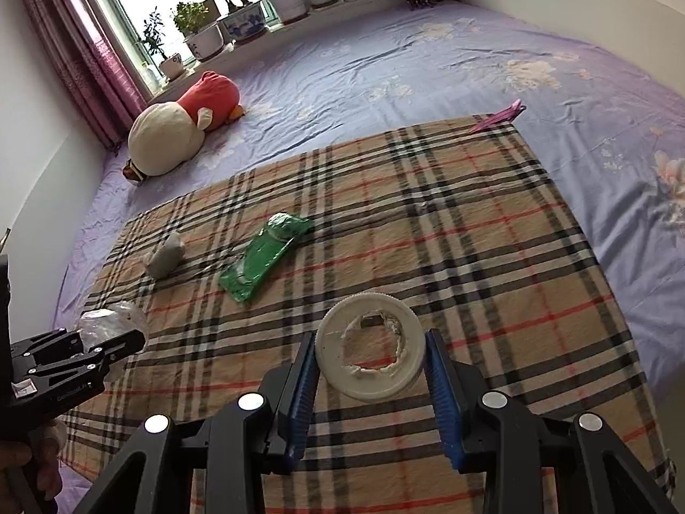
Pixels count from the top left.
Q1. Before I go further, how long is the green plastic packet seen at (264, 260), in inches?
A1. about 3.5 inches

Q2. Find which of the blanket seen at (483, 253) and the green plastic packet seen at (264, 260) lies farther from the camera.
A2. the green plastic packet

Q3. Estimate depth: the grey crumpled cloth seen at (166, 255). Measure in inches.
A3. about 11.3 inches

